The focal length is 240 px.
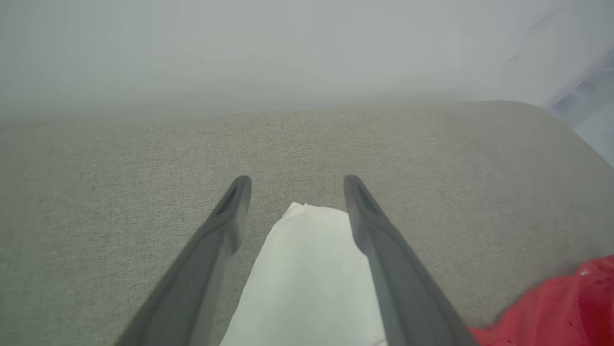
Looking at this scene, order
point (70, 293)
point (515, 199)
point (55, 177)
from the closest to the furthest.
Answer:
point (70, 293) < point (55, 177) < point (515, 199)

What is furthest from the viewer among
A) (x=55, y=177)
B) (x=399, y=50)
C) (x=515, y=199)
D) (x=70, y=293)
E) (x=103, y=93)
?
(x=399, y=50)

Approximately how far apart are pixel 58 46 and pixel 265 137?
1.012ft

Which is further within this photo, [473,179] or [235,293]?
[473,179]

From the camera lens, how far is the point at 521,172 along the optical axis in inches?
12.24

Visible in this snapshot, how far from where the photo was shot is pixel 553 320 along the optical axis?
7.12 inches

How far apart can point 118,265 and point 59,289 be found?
0.04 meters

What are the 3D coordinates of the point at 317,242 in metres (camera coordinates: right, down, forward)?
(0.011, 0.066, 0.195)

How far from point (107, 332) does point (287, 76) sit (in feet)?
1.29

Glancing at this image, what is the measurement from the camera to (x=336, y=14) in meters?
0.36

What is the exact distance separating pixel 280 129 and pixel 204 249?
8.87 inches

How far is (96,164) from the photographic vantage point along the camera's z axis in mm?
212

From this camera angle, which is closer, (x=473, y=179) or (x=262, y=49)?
(x=473, y=179)

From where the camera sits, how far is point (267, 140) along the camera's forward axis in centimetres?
26.6

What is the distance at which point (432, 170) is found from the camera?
0.915 ft

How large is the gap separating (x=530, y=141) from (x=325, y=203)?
0.38 metres

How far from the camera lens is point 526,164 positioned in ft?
1.06

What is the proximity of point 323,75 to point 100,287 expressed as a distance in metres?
0.41

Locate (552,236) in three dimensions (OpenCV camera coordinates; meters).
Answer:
(0.280, 0.083, 0.251)

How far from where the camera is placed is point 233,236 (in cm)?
7.8

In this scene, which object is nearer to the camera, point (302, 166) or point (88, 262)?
point (88, 262)

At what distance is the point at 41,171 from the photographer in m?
0.20

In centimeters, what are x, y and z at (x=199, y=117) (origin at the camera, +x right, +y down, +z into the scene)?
(-12.4, -5.4, 27.5)
